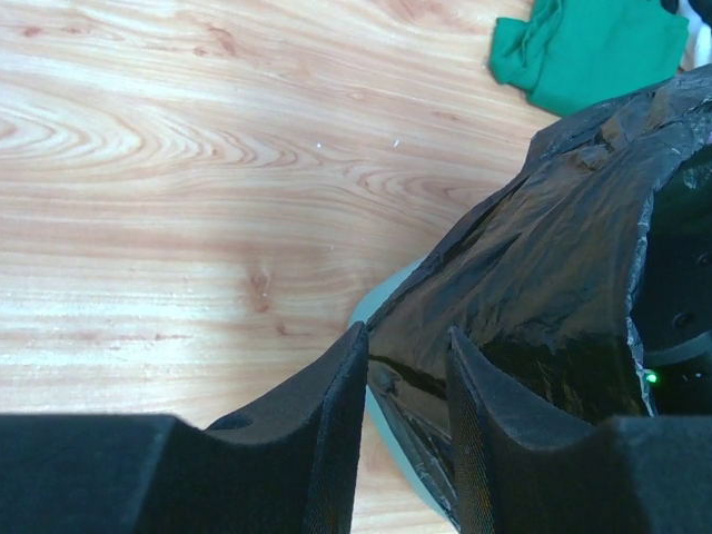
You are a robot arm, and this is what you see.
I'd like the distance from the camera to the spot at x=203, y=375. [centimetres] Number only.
31.6
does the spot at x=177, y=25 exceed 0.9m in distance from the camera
No
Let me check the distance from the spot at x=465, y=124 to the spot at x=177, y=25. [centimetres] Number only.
23.3
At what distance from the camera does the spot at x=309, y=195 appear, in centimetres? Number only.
35.8
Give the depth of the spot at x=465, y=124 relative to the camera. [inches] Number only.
16.3
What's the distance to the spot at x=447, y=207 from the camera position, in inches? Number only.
15.5
